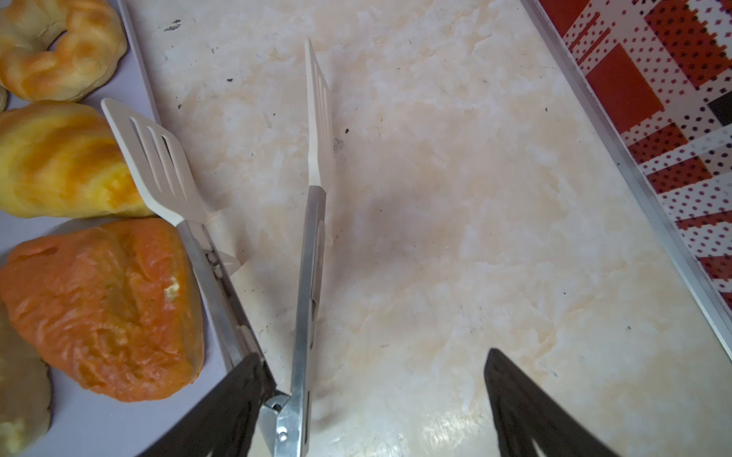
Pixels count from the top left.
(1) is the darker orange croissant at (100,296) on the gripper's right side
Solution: No
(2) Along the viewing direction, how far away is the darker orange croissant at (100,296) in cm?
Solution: 15.0 centimeters
